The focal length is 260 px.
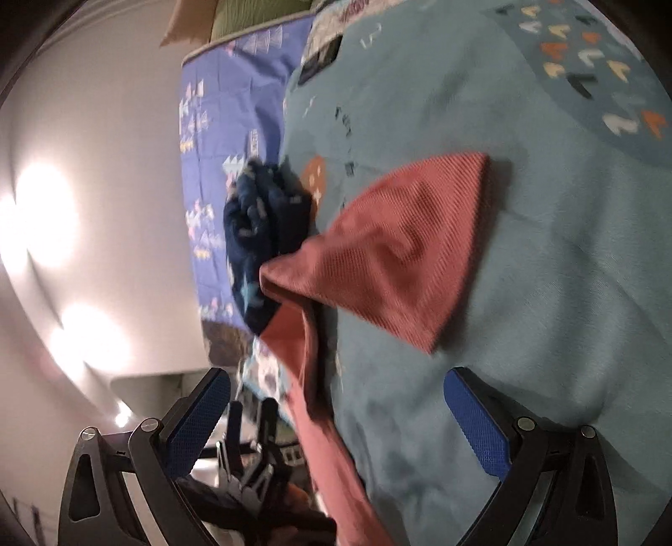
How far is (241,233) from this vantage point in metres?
0.298

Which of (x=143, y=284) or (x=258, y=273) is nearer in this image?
(x=258, y=273)

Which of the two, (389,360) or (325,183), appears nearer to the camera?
(389,360)

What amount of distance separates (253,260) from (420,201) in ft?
0.762

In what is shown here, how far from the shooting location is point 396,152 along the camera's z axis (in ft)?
0.546

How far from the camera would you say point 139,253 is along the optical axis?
4.082 feet

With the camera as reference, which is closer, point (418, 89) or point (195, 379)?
point (418, 89)

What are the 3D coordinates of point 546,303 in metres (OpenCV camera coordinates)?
(0.085, 0.003, 0.081)

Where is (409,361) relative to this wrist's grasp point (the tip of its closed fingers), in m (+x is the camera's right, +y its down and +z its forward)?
(0.045, 0.006, 0.029)

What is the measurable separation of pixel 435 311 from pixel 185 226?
153.7 centimetres

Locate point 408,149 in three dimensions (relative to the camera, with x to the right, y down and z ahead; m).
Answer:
(0.049, -0.101, 0.156)

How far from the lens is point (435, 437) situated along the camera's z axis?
0.450ft

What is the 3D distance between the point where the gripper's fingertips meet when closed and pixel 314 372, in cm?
15.2

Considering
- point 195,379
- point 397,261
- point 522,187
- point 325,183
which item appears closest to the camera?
point 522,187

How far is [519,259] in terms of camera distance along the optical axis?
9.2 cm

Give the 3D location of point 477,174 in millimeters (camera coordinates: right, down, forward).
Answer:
(64, -55, 97)

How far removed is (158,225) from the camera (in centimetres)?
120.5

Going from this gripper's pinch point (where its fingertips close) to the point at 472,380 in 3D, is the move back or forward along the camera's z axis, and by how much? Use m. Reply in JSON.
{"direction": "back", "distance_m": 0.037}

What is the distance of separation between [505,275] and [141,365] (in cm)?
255.0

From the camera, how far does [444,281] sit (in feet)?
0.392

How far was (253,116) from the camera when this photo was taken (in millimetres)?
693

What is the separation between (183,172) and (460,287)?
140.8cm

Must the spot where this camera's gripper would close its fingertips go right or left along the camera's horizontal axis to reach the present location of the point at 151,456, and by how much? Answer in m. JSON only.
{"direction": "left", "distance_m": 0.053}

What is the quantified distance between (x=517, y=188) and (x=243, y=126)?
98.8cm

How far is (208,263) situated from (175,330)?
0.789 m

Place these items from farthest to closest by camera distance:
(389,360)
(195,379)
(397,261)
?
1. (195,379)
2. (389,360)
3. (397,261)

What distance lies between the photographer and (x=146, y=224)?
45.91 inches
